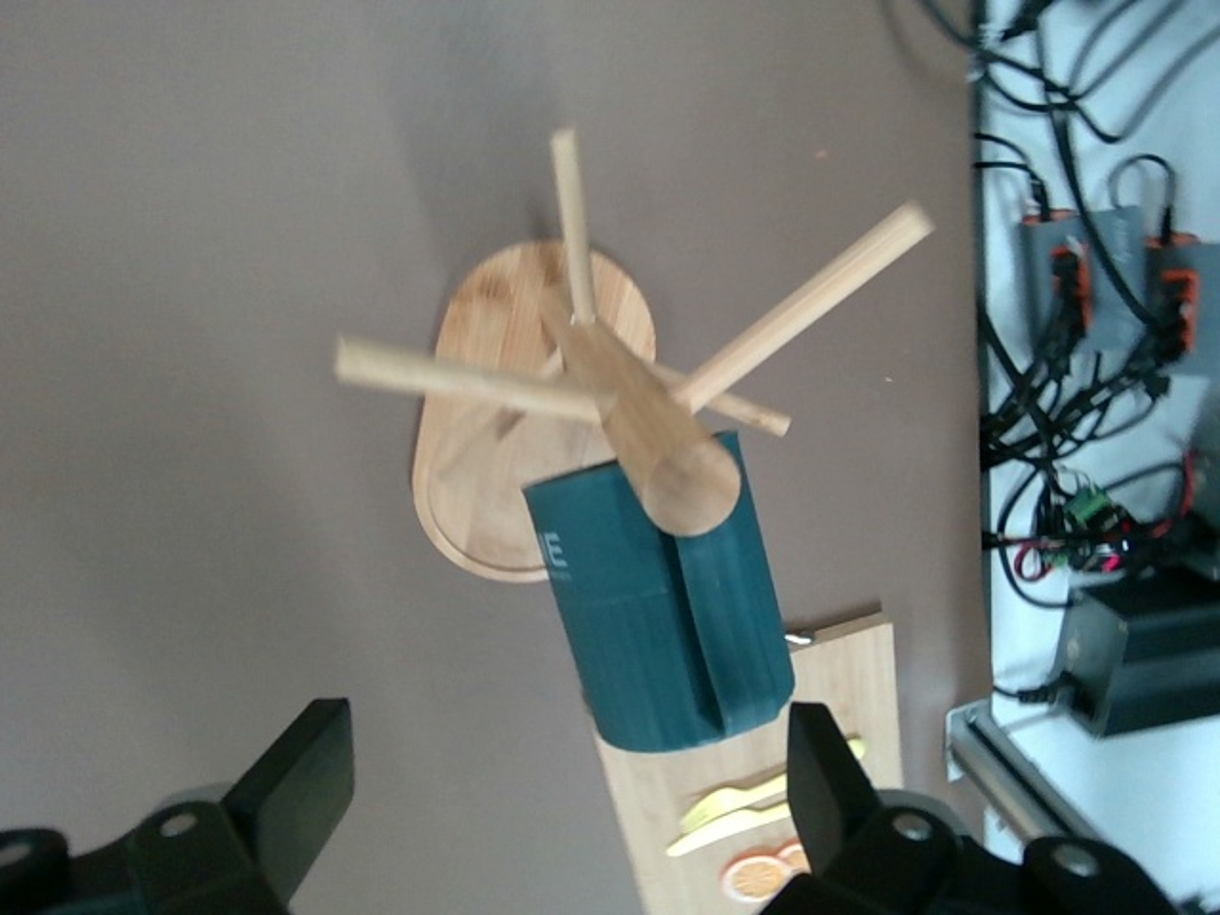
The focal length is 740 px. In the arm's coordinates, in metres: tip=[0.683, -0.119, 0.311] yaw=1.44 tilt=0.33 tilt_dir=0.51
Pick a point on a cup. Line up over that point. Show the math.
Cup: at (658, 610)
Going straight down, the gripper lands at: (495, 395)
Offset right in the image ≈ 0.035 m
Offset up in the image ≈ -0.004 m
Image right, in the arm's axes = (cos(yaw), sin(yaw)) = (cos(1.44), sin(1.44)) = (0.130, 0.991)
Image up, in the arm's axes = (-sin(yaw), cos(yaw)) = (-0.991, 0.130)
Move = offset right * image right + offset up * image up = 0.035 * (0.130, 0.991) + (-0.004) * (-0.991, 0.130) = (0.009, 0.034) m
Goal = tip + move = (0.683, -0.119) + (0.009, 0.034) = (0.692, -0.085) m
Length of the move = sqrt(0.009^2 + 0.034^2) = 0.035 m
Lined up before moving (within 0.02 m)? 0.035 >= 0.02, so no
